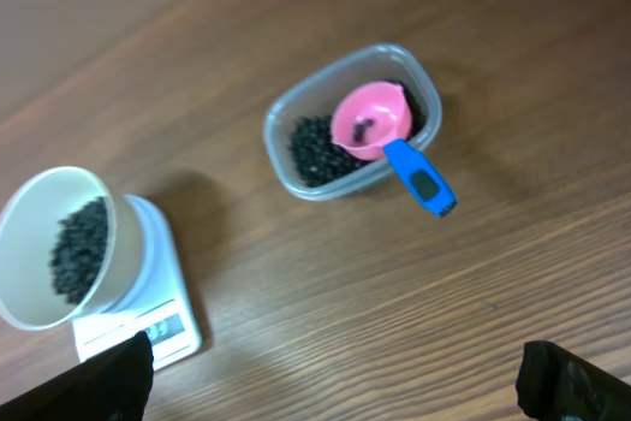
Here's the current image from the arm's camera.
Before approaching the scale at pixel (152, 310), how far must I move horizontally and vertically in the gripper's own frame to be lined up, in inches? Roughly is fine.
left by 8 inches, then down by 8 inches
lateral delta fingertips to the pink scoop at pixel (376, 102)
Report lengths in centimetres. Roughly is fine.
right by 3 centimetres
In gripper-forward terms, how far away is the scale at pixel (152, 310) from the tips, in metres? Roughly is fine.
0.28 metres
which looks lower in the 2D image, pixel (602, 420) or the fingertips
pixel (602, 420)
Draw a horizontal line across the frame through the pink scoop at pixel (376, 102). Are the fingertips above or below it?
below
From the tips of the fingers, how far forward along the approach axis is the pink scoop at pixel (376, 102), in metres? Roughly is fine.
0.32 metres
